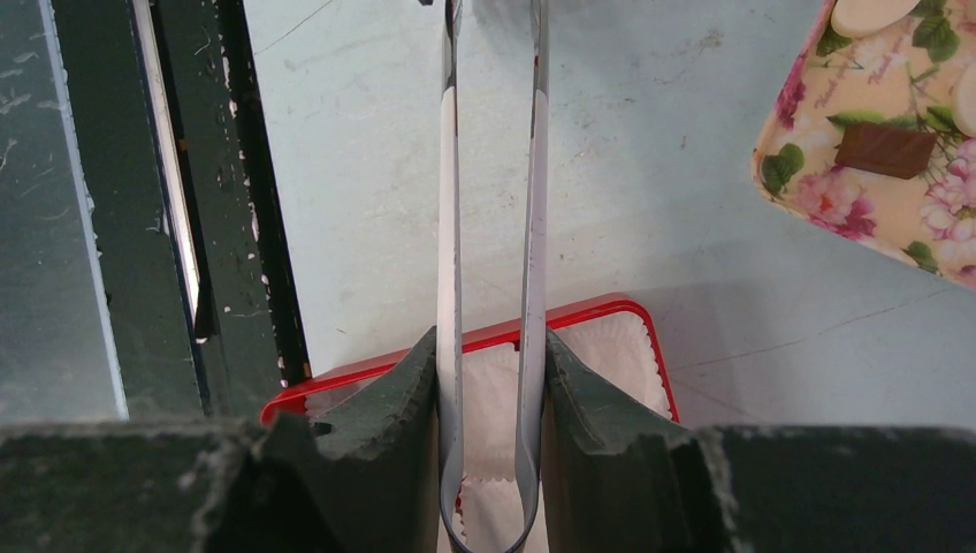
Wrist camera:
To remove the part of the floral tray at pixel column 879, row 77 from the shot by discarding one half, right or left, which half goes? right
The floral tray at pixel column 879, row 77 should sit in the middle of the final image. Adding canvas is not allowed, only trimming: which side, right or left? left
